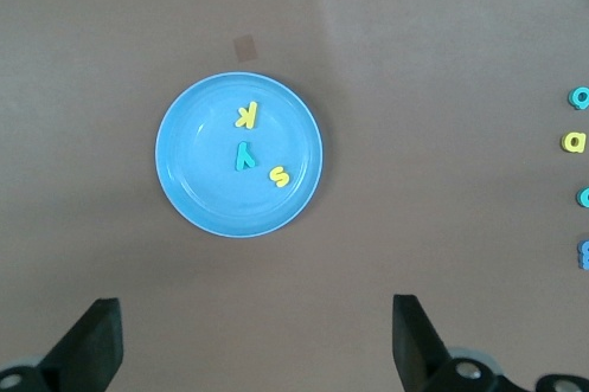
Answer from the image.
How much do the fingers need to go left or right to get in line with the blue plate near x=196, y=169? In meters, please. Left 0.103 m
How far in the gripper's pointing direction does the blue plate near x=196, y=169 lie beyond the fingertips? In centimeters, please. About 39.9 cm
